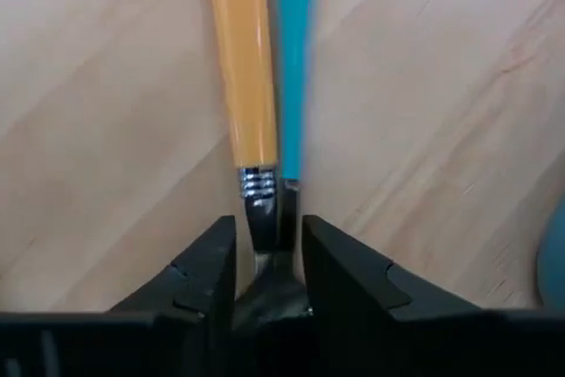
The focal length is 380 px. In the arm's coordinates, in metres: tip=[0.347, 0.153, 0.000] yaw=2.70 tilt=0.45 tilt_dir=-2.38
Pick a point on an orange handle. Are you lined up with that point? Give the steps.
Orange handle: at (251, 64)
Going straight down, the gripper lands at: (272, 234)
Offset right in the image: about -0.008 m
Offset up in the image: about 0.047 m
Image right, in the arm's axes = (cos(yaw), sin(yaw)) = (cos(2.70), sin(2.70)) = (-0.904, 0.427)
Image up, in the arm's axes = (-sin(yaw), cos(yaw)) = (-0.427, -0.904)
Move = offset right * image right + offset up * image up = -0.008 * (-0.904, 0.427) + 0.047 * (-0.427, -0.904) = (-0.013, -0.046) m
Goal = tip + move = (0.347, 0.153) + (-0.013, -0.046) = (0.334, 0.107) m
Length of the move = sqrt((-0.013)^2 + (-0.046)^2) = 0.048 m
Lined up (within 0.02 m)? 0.048 >= 0.02, so no
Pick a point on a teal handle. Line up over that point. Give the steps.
Teal handle: at (295, 58)
Going straight down, the gripper lands at: (272, 234)
Offset right in the image: about 0.006 m
Offset up in the image: about 0.050 m
Image right, in the arm's axes = (cos(yaw), sin(yaw)) = (cos(2.70), sin(2.70)) = (-0.904, 0.427)
Image up, in the arm's axes = (-sin(yaw), cos(yaw)) = (-0.427, -0.904)
Move = offset right * image right + offset up * image up = 0.006 * (-0.904, 0.427) + 0.050 * (-0.427, -0.904) = (-0.027, -0.043) m
Goal = tip + move = (0.347, 0.153) + (-0.027, -0.043) = (0.320, 0.110) m
Length of the move = sqrt((-0.027)^2 + (-0.043)^2) = 0.051 m
Lined up to begin with (within 0.02 m)? 0.051 >= 0.02, so no
